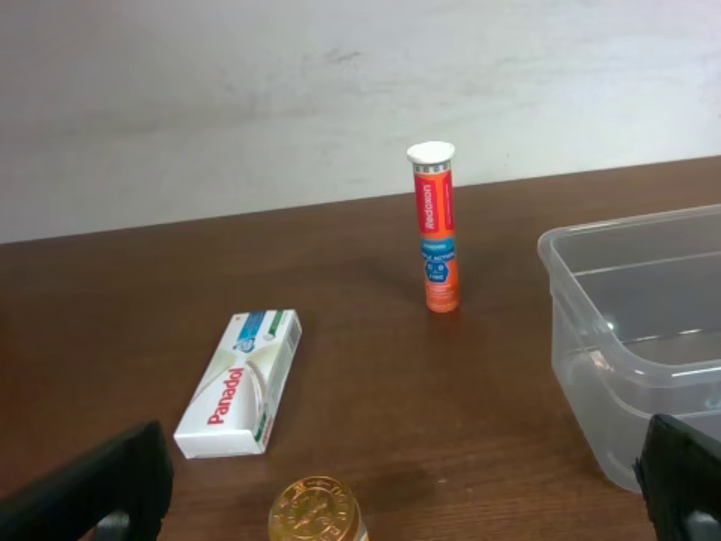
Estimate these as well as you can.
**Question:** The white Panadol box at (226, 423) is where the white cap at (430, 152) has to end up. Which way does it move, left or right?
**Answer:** left

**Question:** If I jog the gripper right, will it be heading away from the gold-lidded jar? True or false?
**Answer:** true

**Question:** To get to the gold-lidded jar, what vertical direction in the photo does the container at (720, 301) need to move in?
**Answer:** down

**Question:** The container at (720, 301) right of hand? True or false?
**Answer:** true

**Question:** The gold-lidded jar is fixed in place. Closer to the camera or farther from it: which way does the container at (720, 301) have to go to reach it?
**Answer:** closer

